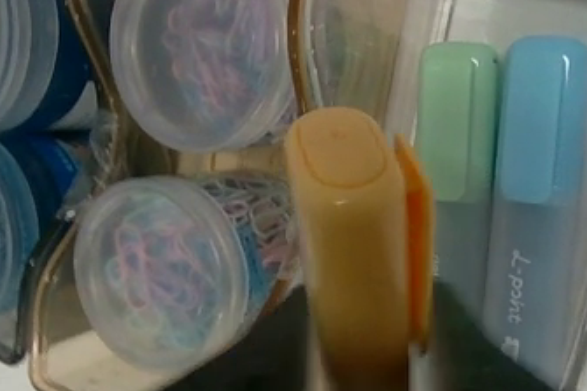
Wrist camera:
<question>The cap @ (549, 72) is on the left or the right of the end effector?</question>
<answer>Right, judging by the image.</answer>
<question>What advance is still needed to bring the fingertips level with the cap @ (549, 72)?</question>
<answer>0.060 m along the approach axis.</answer>
